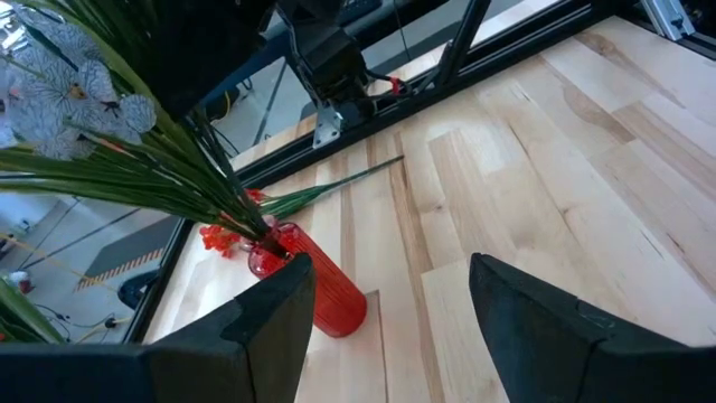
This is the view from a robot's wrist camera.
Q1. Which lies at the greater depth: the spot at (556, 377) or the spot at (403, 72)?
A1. The spot at (403, 72).

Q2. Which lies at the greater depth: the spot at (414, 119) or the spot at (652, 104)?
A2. The spot at (414, 119).

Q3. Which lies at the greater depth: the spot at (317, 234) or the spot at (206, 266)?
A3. The spot at (206, 266).

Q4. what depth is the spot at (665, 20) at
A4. 15.0 inches.

